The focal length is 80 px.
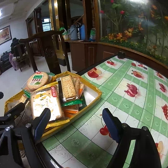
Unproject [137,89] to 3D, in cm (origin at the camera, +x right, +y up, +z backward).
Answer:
(24.6, -2.1, -30.3)

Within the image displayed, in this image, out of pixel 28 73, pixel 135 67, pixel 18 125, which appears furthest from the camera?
pixel 28 73

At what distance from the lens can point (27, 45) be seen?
0.396 m

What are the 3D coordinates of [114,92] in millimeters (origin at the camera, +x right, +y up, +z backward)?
(119, -31, -293)

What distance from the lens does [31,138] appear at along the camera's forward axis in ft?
0.152

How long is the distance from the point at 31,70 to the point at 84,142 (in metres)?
2.625

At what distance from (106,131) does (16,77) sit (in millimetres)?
2780

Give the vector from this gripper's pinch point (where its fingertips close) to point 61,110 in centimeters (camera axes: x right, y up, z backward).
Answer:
(-3.4, -1.0, -2.1)

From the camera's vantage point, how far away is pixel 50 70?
0.633 metres

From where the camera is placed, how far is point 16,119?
11.8 cm

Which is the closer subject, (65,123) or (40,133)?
(40,133)

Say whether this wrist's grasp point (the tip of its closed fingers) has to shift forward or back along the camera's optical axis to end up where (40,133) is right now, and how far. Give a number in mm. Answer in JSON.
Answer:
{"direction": "back", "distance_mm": 64}

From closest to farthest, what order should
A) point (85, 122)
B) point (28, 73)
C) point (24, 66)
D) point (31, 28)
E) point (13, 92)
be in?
point (85, 122)
point (13, 92)
point (28, 73)
point (24, 66)
point (31, 28)

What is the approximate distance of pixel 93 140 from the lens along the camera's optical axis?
0.516ft

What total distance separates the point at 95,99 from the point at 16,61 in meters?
3.044

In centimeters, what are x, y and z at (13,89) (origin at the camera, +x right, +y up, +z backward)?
(-175.1, -11.3, -139.8)

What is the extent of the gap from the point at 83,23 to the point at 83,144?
1750mm

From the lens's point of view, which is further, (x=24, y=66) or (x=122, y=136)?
(x=24, y=66)

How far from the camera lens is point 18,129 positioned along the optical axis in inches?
2.07

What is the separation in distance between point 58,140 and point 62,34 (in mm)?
2003

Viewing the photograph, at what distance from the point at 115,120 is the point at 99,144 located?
120 millimetres

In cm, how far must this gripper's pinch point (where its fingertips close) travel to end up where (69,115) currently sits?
7.6

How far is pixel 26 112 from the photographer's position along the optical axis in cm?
14.7

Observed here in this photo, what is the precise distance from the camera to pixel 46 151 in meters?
0.123

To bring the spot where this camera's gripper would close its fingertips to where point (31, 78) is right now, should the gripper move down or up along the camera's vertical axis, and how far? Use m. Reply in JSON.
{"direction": "up", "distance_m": 0.061}

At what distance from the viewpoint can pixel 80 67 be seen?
171.7 centimetres

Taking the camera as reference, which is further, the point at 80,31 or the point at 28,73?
the point at 28,73
